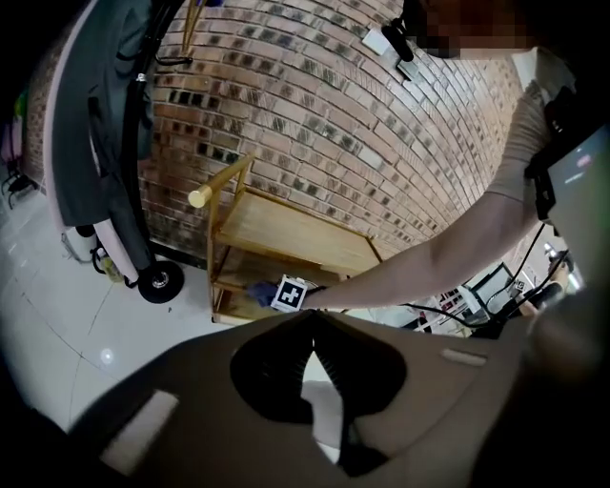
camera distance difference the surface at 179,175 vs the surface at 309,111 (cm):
7.0
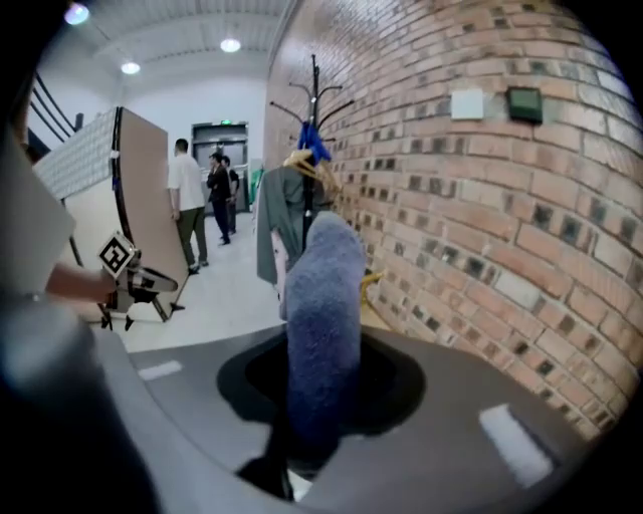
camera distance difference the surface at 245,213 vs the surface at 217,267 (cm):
286.5
